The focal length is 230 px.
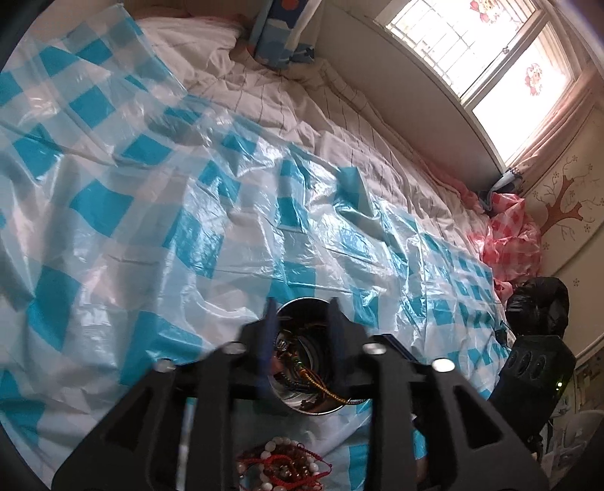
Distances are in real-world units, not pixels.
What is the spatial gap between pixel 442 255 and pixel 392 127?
0.65 m

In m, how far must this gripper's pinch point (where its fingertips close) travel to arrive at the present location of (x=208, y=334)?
0.08

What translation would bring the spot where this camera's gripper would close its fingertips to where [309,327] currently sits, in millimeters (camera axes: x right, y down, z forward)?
(9, 39, 74)

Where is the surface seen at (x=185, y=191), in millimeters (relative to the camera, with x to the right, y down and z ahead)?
(-118, -56, 215)

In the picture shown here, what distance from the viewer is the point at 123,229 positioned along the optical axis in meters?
0.16

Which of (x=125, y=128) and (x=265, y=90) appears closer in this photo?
(x=125, y=128)

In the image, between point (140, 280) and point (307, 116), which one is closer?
point (140, 280)

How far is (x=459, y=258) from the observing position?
2.110 feet

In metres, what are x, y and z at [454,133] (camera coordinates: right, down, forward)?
(0.785, -0.575, 0.889)

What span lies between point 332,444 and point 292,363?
9.7 cm

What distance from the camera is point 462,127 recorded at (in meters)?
0.86

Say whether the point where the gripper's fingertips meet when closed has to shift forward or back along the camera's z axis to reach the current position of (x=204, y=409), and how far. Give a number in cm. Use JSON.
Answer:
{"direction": "back", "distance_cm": 7.9}

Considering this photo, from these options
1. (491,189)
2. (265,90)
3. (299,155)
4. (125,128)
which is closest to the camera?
(125,128)

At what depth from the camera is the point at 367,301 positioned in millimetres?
297

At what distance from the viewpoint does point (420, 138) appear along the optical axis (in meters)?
0.93

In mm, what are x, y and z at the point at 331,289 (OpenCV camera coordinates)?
(37, 50, 268)

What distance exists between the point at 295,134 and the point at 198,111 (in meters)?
0.22

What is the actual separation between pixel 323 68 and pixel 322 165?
583 millimetres

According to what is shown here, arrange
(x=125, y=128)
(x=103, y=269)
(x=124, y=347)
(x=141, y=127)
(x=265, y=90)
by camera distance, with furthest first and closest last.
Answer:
(x=265, y=90), (x=141, y=127), (x=125, y=128), (x=103, y=269), (x=124, y=347)

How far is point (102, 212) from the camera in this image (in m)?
0.15

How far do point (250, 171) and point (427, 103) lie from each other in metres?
0.97

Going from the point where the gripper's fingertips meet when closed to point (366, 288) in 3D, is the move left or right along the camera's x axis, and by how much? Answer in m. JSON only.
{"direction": "right", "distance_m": 0.093}

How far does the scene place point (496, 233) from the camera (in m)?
0.89

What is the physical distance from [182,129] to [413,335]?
1.436 ft

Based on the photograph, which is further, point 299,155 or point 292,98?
point 292,98

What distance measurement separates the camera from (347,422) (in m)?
0.18

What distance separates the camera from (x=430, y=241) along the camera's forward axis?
1.865 feet
